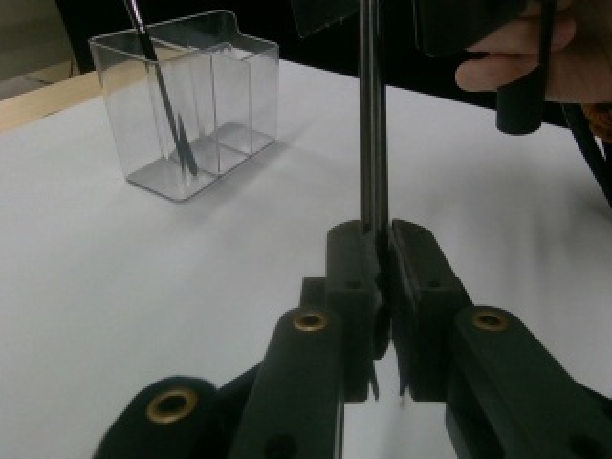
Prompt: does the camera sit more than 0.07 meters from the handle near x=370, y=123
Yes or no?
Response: Yes

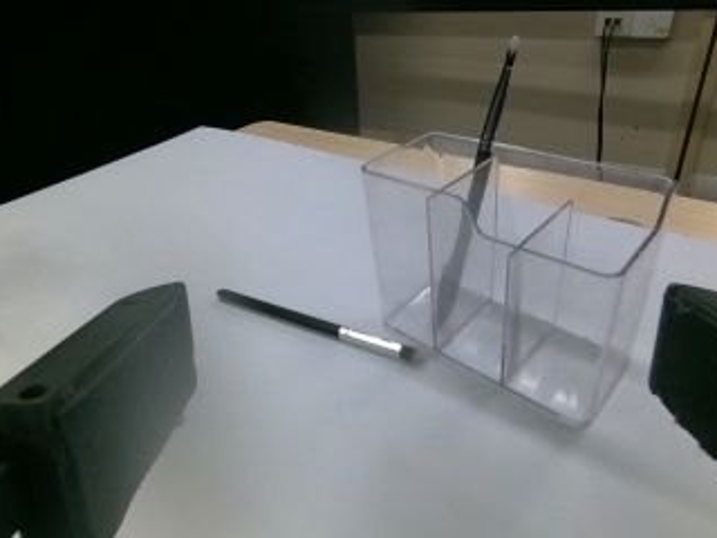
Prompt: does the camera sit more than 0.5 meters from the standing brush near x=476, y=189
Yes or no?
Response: No

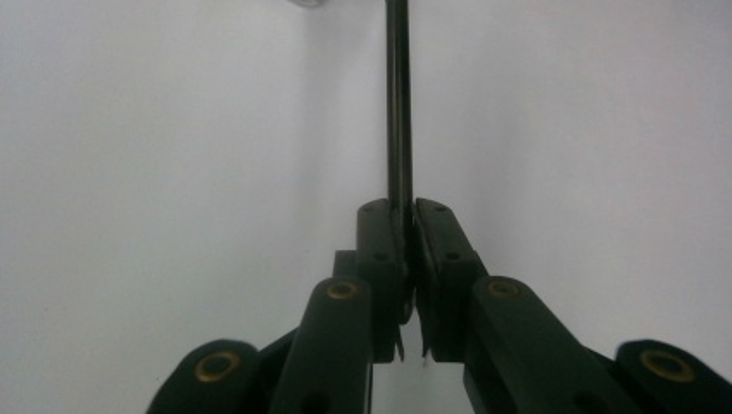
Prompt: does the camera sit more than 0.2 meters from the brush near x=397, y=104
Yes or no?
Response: No

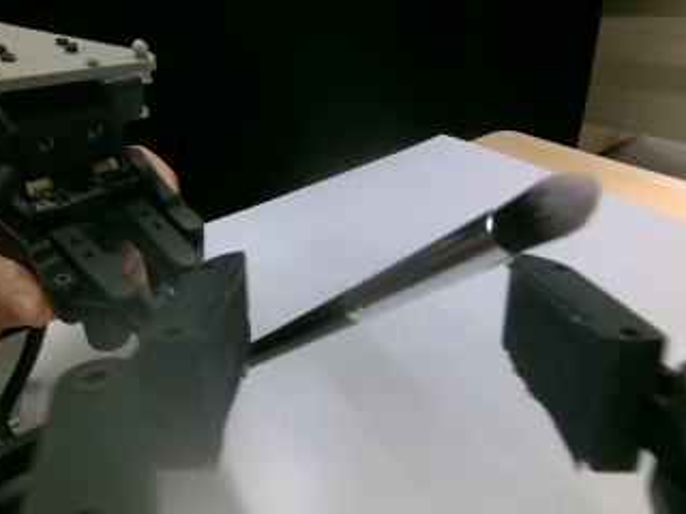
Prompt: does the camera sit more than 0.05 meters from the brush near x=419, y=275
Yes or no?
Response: Yes

